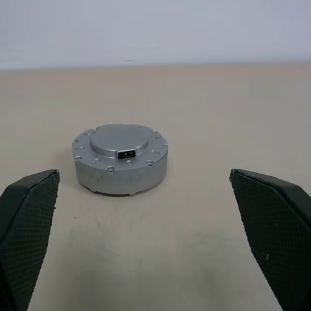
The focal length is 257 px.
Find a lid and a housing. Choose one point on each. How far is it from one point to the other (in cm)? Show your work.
Lid: at (119, 140), depth: about 22.0 cm
Housing: at (119, 161), depth: about 20.7 cm
Gap in the image plane: about 1.8 cm
Depth gap = 22.0 - 20.7 = 1.3 cm
Total distance = sqrt(gap in the image plane^2 + depth gap^2) = sqrt(1.8^2 + 1.3^2) = 2.2 cm
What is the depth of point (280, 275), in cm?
7.1
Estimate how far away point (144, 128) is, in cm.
24.5
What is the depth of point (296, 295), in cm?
6.5
